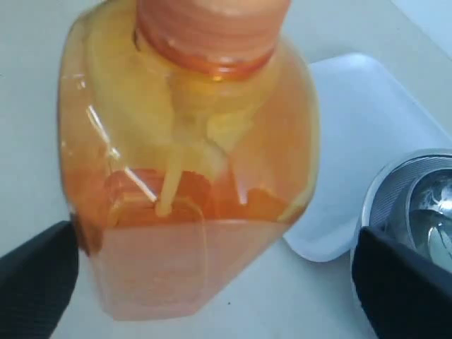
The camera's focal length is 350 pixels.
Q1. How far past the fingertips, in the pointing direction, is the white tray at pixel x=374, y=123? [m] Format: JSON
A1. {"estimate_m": 0.294}

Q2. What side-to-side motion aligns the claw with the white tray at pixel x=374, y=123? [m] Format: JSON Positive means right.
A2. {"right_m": 0.179}

